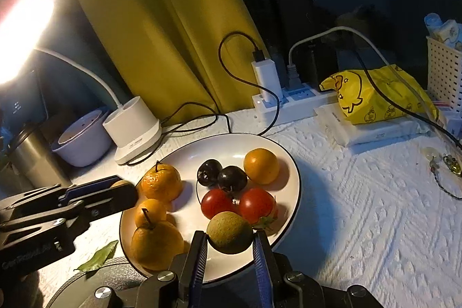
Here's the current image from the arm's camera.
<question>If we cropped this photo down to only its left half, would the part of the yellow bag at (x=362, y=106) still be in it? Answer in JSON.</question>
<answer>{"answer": "no"}</answer>
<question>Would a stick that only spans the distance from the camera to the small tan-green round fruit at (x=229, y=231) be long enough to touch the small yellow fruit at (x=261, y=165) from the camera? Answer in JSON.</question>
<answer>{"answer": "no"}</answer>
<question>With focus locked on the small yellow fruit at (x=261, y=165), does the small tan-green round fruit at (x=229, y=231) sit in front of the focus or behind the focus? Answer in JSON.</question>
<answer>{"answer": "in front of the focus"}</answer>
